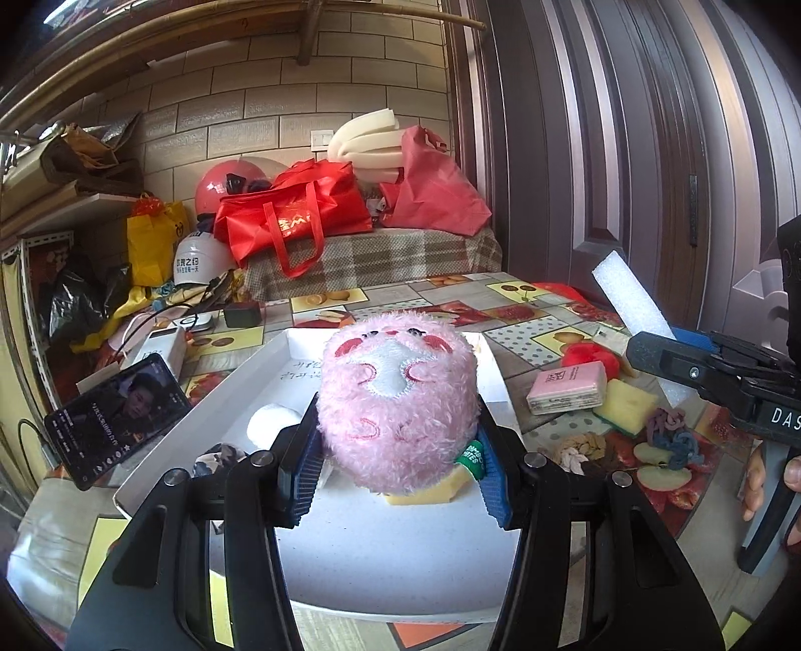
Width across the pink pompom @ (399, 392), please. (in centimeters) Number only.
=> 5.2
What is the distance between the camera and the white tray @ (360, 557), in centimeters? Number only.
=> 14.3
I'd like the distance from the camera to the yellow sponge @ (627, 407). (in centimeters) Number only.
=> 21.5
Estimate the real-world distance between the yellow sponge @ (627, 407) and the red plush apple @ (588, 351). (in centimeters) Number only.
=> 8.4
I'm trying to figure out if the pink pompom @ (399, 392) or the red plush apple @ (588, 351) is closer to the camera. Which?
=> pink pompom
